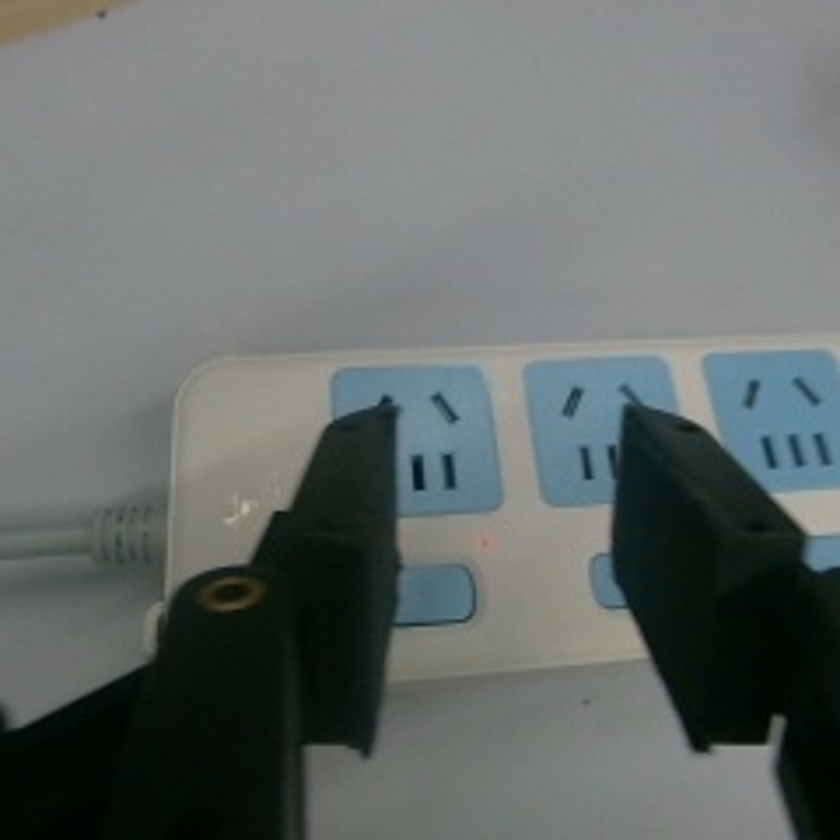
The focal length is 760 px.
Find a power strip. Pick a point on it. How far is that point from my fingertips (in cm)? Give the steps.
Where the fingertips would meet: pixel (506, 470), depth ≈ 11.4 cm
Power strip: pixel (509, 411), depth ≈ 16.5 cm
Forward = object depth − fingertip depth = 16.5 − 11.4 = 5.1 cm
Right of the fingertips ≈ 0.5 cm
Down from the fingertips ≈ -1.0 cm
Distance = √(forward² + right² + down²) = √(5.1² + 0.5² + (-1.0)²) = 5.2 cm
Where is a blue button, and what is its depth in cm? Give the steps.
Pixel: (439, 589)
Opposite edges: (435, 565), (435, 624)
Span in the image = 624 − 565 = 59 px
Real span ≈ 1.1 cm
Depth = focal length × real span ÷ span in the image = 760 × 1.1 ÷ 59 = 14.2 cm
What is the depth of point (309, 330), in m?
0.205
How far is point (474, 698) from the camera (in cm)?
17.2
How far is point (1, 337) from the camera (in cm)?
19.6
